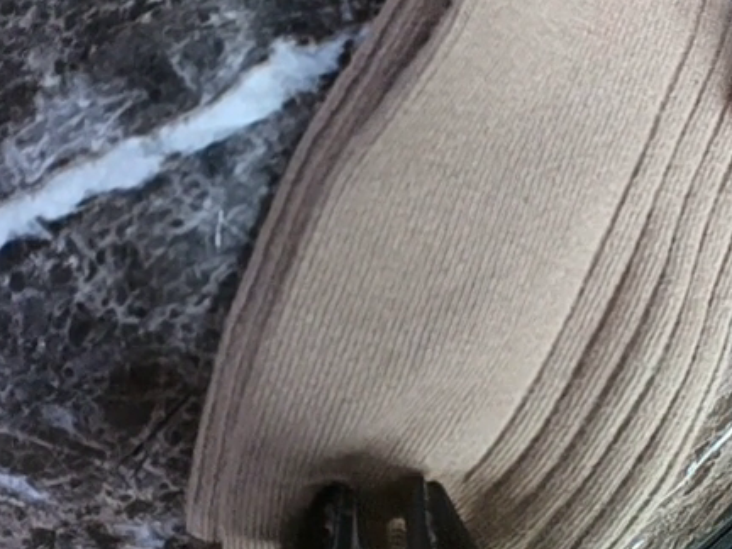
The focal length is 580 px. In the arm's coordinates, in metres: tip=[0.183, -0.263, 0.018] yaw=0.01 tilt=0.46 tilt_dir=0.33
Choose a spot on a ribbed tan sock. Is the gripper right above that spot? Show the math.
Ribbed tan sock: pixel (493, 285)
Going straight down, the gripper lands at: (381, 506)
Error right in the image ~ 0.017 m
Error up in the image ~ 0.042 m
Image right, in the arm's axes = (cos(yaw), sin(yaw)) = (cos(0.01), sin(0.01)) = (1.000, 0.010)
Image up, in the arm's axes = (-sin(yaw), cos(yaw)) = (-0.010, 1.000)
Move = error right * image right + error up * image up = 0.017 * (1.000, 0.010) + 0.042 * (-0.010, 1.000) = (0.017, 0.042) m
Goal = tip + move = (0.183, -0.263) + (0.017, 0.042) = (0.200, -0.221) m
Distance to move = sqrt(0.017**2 + 0.042**2) = 0.045 m
Lined up (within 0.02 m)? 0.045 >= 0.02, so no
